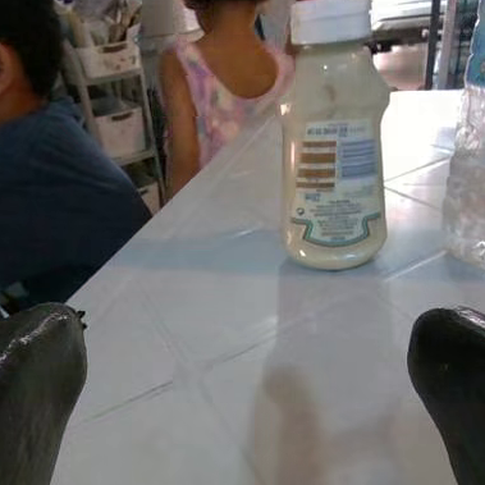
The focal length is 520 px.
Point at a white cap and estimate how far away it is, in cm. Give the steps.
Location: (334, 18)
Opposite edges: (290, 22), (369, 15)
Size in the image = √((369 - 290)² + (22 - 15)²) = 79 px
Physical size ≈ 3.7 cm
Depth = focal length × physical size / size in the image = 520 × 3.7 / 79 = 24.4 cm
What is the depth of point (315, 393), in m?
0.22
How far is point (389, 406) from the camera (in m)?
0.21
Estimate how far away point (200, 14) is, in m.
0.96
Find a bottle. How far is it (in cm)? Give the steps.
Location: (334, 227)
Opposite edges: (283, 132), (379, 132)
Size in the image = 379 - 283 = 96 px
Physical size ≈ 4.9 cm
Depth = focal length × physical size / size in the image = 520 × 4.9 / 96 = 26.5 cm
